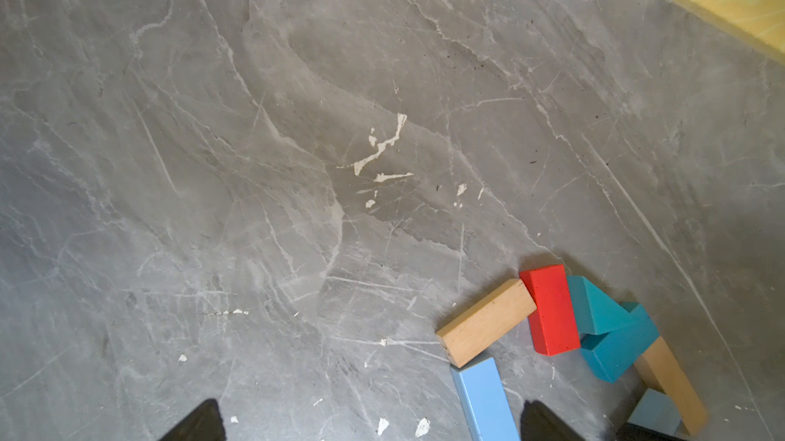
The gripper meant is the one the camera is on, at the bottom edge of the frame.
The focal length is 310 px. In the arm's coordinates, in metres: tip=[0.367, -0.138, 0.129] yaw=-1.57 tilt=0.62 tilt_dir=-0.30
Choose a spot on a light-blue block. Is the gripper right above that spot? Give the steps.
Light-blue block: at (491, 425)
Spot straight below the gripper: (331, 347)
Error right in the image ≈ 0.110 m
Error up in the image ≈ -0.052 m
Image right, in the arm's axes = (cos(yaw), sin(yaw)) = (cos(-1.57), sin(-1.57)) = (0.001, -1.000)
Image up, in the arm's axes = (-sin(yaw), cos(yaw)) = (1.000, 0.001)
Move = error right · image right + error up · image up = 0.110 · (0.001, -1.000) + (-0.052) · (1.000, 0.001) = (-0.052, -0.110) m
Target = tip + move = (0.367, -0.138) + (-0.052, -0.110) = (0.315, -0.248) m
Distance to move = √((-0.052)² + (-0.110)²) = 0.122 m
Lined up (within 0.02 m)? 0.122 ≥ 0.02, so no
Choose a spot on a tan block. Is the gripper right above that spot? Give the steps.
Tan block: at (500, 311)
Spot straight below the gripper: (331, 347)
Error right in the image ≈ 0.121 m
Error up in the image ≈ 0.021 m
Image right, in the arm's axes = (cos(yaw), sin(yaw)) = (cos(-1.57), sin(-1.57)) = (0.001, -1.000)
Image up, in the arm's axes = (-sin(yaw), cos(yaw)) = (1.000, 0.001)
Move = error right · image right + error up · image up = 0.121 · (0.001, -1.000) + 0.021 · (1.000, 0.001) = (0.021, -0.121) m
Target = tip + move = (0.367, -0.138) + (0.021, -0.121) = (0.388, -0.259) m
Distance to move = √(0.021² + (-0.121)²) = 0.123 m
Lined up (within 0.02 m)? 0.123 ≥ 0.02, so no
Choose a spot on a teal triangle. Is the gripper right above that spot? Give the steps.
Teal triangle: at (600, 316)
Spot straight below the gripper: (331, 347)
Error right in the image ≈ 0.190 m
Error up in the image ≈ 0.017 m
Image right, in the arm's axes = (cos(yaw), sin(yaw)) = (cos(-1.57), sin(-1.57)) = (0.001, -1.000)
Image up, in the arm's axes = (-sin(yaw), cos(yaw)) = (1.000, 0.001)
Move = error right · image right + error up · image up = 0.190 · (0.001, -1.000) + 0.017 · (1.000, 0.001) = (0.017, -0.190) m
Target = tip + move = (0.367, -0.138) + (0.017, -0.190) = (0.384, -0.328) m
Distance to move = √(0.017² + (-0.190)²) = 0.191 m
Lined up (within 0.02 m)? 0.191 ≥ 0.02, so no
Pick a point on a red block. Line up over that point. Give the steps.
Red block: at (552, 324)
Spot straight below the gripper: (331, 347)
Error right in the image ≈ 0.163 m
Error up in the image ≈ 0.011 m
Image right, in the arm's axes = (cos(yaw), sin(yaw)) = (cos(-1.57), sin(-1.57)) = (0.001, -1.000)
Image up, in the arm's axes = (-sin(yaw), cos(yaw)) = (1.000, 0.001)
Move = error right · image right + error up · image up = 0.163 · (0.001, -1.000) + 0.011 · (1.000, 0.001) = (0.011, -0.163) m
Target = tip + move = (0.367, -0.138) + (0.011, -0.163) = (0.378, -0.301) m
Distance to move = √(0.011² + (-0.163)²) = 0.163 m
Lined up already (within 0.02 m)? 0.163 ≥ 0.02, so no
